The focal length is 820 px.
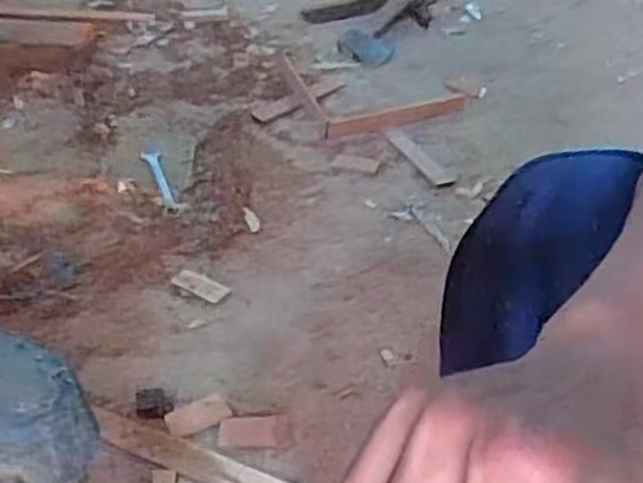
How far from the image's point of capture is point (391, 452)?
0.714 feet

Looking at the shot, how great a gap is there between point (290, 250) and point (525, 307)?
803 millimetres

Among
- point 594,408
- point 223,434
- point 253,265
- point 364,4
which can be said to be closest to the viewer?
point 594,408

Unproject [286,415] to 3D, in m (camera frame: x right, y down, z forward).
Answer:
(-0.040, 0.200, 0.946)

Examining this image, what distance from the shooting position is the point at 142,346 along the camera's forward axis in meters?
1.033

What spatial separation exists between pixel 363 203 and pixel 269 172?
168 mm

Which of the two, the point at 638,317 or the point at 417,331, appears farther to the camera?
the point at 417,331

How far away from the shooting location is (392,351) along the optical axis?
1034mm

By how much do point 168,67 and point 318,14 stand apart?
43.4 cm

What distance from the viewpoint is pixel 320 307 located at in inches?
43.43

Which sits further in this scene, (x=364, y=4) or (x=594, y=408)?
(x=364, y=4)

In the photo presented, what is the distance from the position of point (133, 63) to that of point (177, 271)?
2.029ft

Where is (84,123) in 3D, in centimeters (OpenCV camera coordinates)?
(-40.7, -20.2, 141.3)

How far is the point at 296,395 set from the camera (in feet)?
3.199

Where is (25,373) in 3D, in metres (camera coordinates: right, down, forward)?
(-0.128, 0.057, 0.357)

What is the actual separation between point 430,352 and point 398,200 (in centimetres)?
33.9

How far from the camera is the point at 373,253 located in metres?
1.198

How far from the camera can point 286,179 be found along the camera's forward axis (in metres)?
1.340

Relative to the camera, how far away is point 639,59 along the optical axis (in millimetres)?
1753

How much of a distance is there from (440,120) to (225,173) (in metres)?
0.433

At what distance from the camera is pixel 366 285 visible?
114.3 centimetres

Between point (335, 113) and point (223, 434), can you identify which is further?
point (335, 113)

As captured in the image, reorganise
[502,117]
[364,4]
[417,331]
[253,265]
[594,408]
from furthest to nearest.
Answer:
[364,4] > [502,117] > [253,265] > [417,331] > [594,408]
